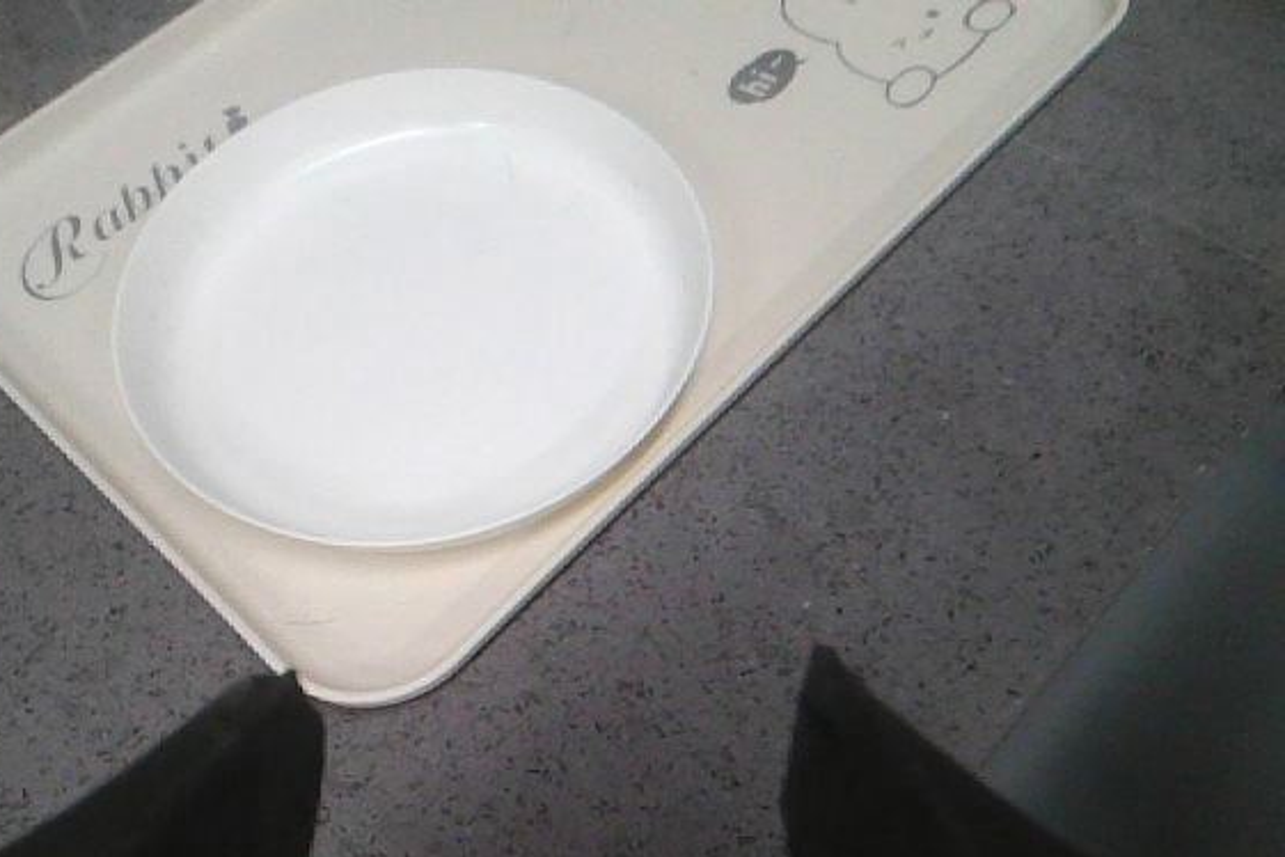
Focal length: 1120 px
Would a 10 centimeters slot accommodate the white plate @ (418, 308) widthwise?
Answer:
No.
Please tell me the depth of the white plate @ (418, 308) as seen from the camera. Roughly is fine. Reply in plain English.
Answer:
In camera coordinates, the white plate @ (418, 308) has a depth of 36 centimeters.
